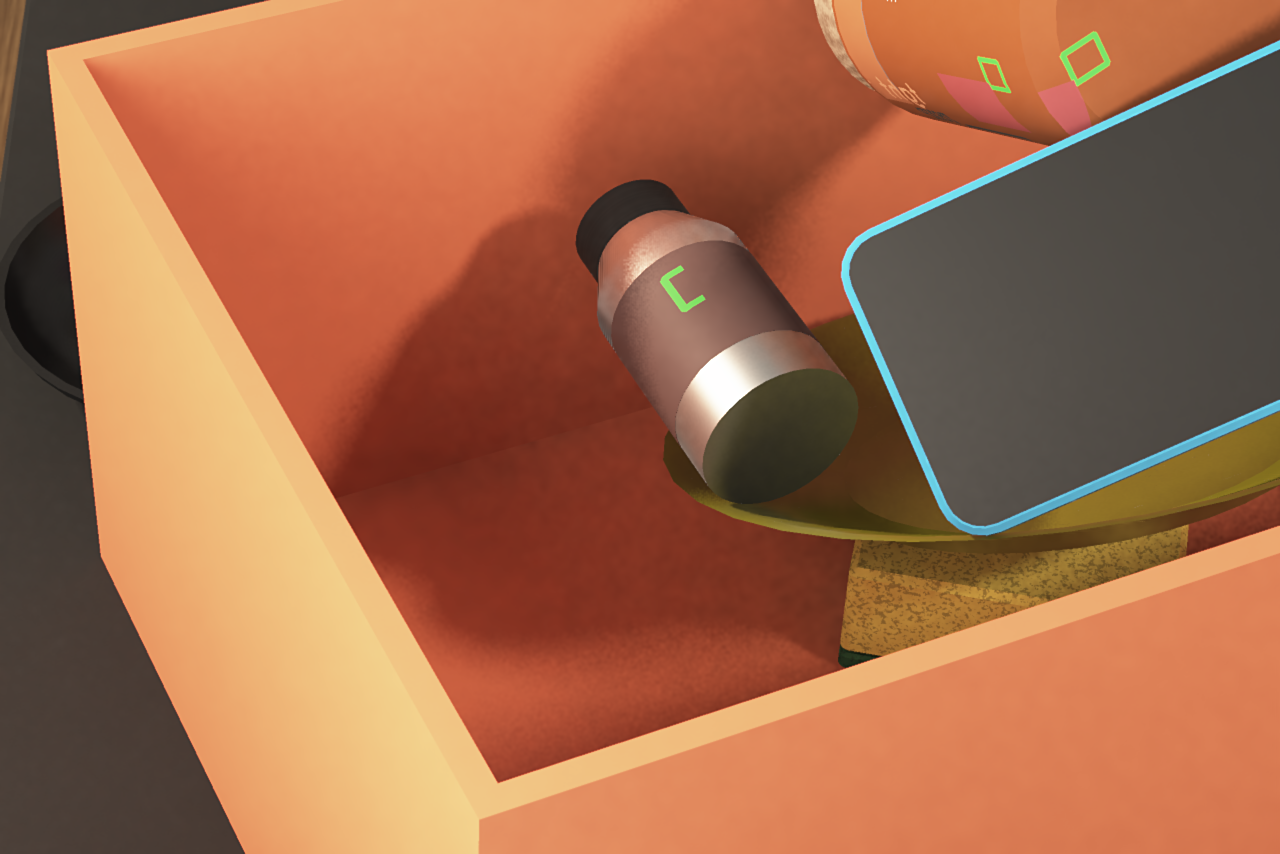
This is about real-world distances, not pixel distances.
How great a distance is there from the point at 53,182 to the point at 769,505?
317 mm

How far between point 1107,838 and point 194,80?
285mm

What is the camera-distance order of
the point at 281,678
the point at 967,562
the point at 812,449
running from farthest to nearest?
the point at 967,562 → the point at 812,449 → the point at 281,678

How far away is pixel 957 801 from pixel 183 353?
19.9 cm

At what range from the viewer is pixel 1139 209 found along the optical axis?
2.225 feet

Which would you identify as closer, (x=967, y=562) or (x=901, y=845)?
(x=901, y=845)

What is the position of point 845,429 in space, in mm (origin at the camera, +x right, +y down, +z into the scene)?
(51, 1, 746)

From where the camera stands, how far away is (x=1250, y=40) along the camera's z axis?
2.292ft

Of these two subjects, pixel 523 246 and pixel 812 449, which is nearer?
pixel 812 449

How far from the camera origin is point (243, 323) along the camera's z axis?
79.8 centimetres

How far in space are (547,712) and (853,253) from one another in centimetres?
17.3

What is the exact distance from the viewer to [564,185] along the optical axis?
2.682ft

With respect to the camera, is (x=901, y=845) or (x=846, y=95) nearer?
(x=901, y=845)

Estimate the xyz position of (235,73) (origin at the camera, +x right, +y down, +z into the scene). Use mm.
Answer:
(-99, -87, 745)

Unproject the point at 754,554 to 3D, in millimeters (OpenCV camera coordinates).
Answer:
(32, 36, 846)

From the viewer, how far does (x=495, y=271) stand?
826mm

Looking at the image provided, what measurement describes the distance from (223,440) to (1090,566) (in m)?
0.25

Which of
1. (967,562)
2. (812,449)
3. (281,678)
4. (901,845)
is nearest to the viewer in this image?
(901,845)

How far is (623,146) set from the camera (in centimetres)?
81.8

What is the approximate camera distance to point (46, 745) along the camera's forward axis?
2.581ft

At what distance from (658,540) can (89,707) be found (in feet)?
0.54

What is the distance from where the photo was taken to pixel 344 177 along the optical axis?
30.76 inches

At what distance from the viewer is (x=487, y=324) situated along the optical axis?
838 mm
